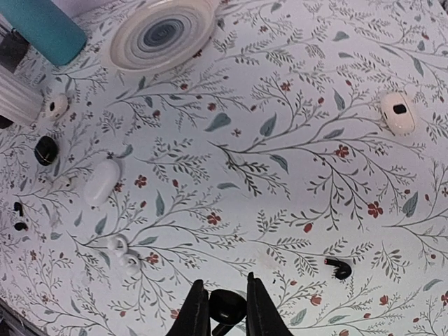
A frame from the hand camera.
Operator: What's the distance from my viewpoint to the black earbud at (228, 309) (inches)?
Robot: It's about 3.2in away.
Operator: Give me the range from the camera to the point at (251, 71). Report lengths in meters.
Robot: Roughly 0.298m.
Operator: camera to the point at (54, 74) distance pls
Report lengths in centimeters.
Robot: I'd estimate 40.4cm.
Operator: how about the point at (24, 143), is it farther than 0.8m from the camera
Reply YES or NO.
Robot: NO.
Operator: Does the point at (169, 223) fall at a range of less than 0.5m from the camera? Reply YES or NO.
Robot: YES.
